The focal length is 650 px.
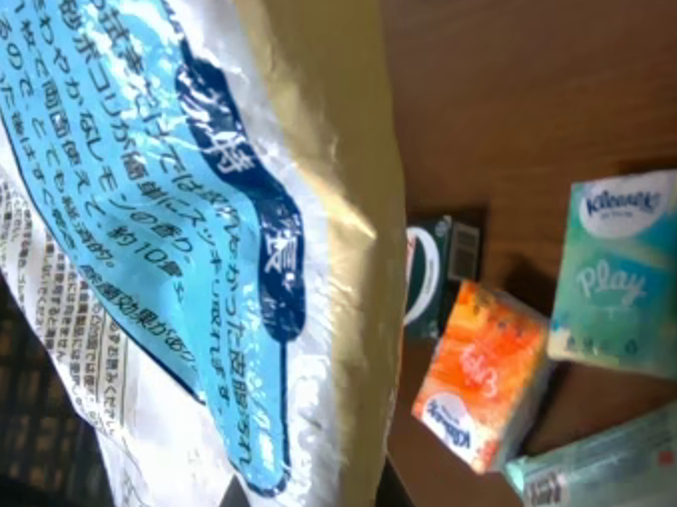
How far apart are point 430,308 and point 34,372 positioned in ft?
1.128

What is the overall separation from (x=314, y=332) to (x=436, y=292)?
269 mm

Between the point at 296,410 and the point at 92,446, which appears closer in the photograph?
the point at 296,410

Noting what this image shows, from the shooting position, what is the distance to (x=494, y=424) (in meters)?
0.277

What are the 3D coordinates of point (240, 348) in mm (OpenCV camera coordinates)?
(-12, 11, 75)

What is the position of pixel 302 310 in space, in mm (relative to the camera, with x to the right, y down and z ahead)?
(-4, 6, 71)

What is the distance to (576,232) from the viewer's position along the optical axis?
26.5 cm

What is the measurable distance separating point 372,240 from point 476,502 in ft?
0.905

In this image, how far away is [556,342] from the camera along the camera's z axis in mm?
260

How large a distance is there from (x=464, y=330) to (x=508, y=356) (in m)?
0.031

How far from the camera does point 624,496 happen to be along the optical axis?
22.0cm

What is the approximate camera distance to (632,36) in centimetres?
30.2

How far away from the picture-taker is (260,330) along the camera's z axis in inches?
2.89

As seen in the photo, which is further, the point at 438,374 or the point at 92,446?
the point at 92,446

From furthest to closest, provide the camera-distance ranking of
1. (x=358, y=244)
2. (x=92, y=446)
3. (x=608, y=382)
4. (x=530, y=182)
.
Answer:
(x=92, y=446) → (x=530, y=182) → (x=608, y=382) → (x=358, y=244)

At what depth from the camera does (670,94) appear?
279mm

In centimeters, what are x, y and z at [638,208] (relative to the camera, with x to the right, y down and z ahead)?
(11.0, -1.6, 24.6)

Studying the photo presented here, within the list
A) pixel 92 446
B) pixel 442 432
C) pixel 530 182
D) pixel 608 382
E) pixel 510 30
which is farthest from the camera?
pixel 92 446

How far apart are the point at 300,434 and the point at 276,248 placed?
0.81 inches

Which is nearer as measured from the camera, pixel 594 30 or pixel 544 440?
pixel 544 440

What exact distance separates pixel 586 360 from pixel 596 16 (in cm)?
17.3

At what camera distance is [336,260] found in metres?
0.070

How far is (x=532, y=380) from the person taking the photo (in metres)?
0.274
